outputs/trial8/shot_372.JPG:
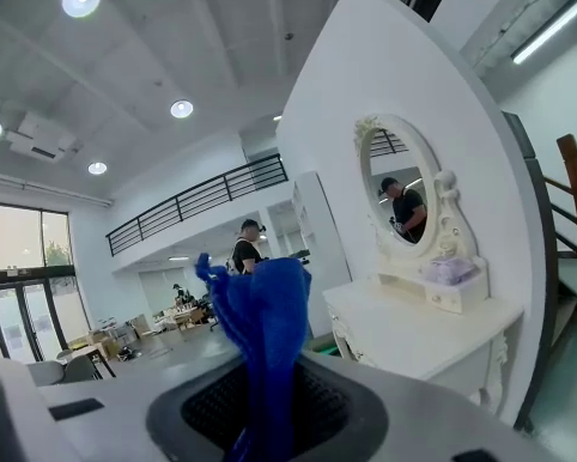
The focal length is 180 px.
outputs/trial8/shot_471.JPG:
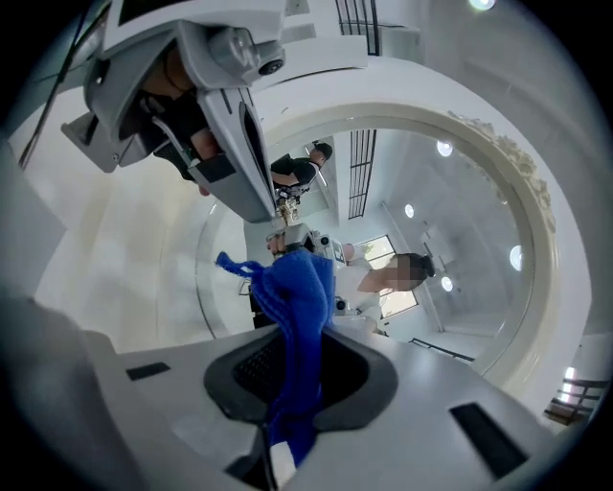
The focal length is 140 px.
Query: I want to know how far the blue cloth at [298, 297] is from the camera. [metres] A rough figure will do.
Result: 0.1 metres
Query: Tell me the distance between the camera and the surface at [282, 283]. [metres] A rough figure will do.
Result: 0.1 metres
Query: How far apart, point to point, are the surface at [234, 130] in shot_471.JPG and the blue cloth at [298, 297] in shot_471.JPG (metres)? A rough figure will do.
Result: 0.1 metres
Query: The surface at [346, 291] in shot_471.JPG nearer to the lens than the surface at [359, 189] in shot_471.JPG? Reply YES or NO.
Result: YES
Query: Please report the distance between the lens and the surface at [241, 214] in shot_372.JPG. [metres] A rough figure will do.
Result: 4.1 metres
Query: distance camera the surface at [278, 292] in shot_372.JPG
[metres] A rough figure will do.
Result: 0.1 metres
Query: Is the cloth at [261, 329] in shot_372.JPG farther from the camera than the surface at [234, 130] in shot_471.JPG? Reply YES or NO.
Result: YES
